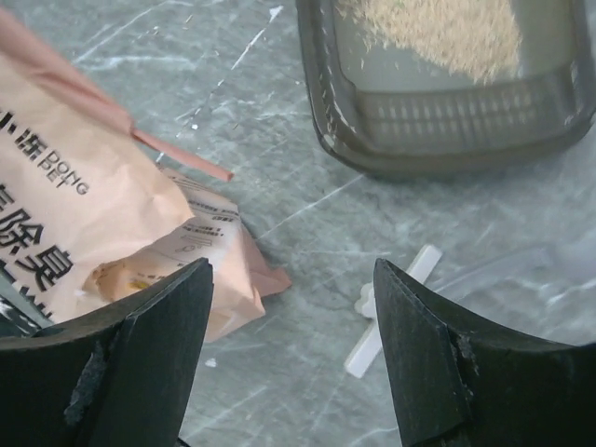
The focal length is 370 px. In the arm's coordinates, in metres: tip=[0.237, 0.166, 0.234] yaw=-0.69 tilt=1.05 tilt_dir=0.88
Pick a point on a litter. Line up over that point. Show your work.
Litter: at (447, 33)
Where the gripper would land: (303, 278)
Offset right in the image ≈ 0.160 m
Offset up in the image ≈ 0.267 m
Image right, in the arm's axes = (cos(yaw), sin(yaw)) = (cos(-0.69), sin(-0.69)) = (0.771, -0.637)
Image up, in the arm's axes = (-sin(yaw), cos(yaw)) = (0.637, 0.771)
Move = offset right × image right + offset up × image up = 0.160 × (0.771, -0.637) + 0.267 × (0.637, 0.771) = (0.293, 0.104) m
Target = tip + move = (0.237, 0.166) + (0.293, 0.104) = (0.530, 0.270) m
Length of the move = √(0.293² + 0.104²) = 0.311 m
Lined up to begin with (within 0.02 m)? 0.311 ≥ 0.02, so no
